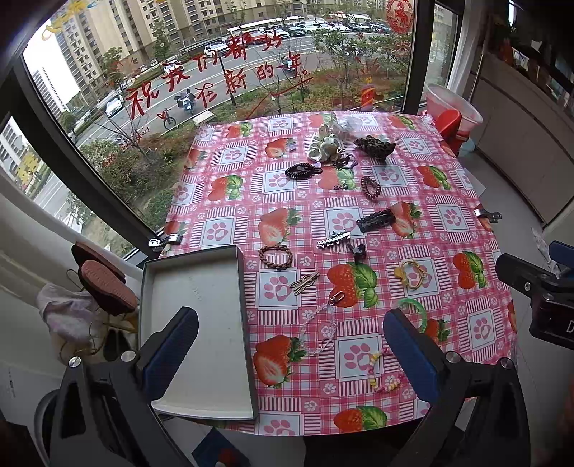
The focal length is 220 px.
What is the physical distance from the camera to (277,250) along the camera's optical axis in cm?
40.4

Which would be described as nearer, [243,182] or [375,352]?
[375,352]

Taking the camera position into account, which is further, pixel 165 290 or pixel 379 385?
pixel 165 290

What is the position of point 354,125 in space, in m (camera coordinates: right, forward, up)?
(0.176, 0.518, 0.322)

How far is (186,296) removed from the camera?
377 mm

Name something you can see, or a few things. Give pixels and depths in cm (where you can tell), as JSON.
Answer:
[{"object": "braided brown ring", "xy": [275, 256]}, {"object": "silver clip", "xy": [332, 239], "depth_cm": 39.4}, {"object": "strawberry tablecloth", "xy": [377, 230], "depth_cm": 40.0}, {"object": "shallow grey tray", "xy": [201, 410], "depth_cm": 27.7}, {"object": "clear bead chain", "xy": [323, 330]}]

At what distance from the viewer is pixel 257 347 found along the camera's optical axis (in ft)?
1.077

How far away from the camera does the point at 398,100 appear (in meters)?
1.072

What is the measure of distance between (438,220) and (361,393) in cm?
36.7

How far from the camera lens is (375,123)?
0.560 metres

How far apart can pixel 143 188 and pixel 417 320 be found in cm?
95.7

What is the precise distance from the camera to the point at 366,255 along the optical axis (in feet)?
1.242

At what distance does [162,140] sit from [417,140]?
32.54 inches

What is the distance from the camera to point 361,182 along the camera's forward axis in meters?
0.440

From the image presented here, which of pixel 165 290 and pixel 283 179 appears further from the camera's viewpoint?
pixel 283 179

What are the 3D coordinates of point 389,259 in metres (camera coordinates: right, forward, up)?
(0.179, 0.369, -0.025)

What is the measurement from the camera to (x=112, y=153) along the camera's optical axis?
1.735 feet

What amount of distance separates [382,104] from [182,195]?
47.50 inches
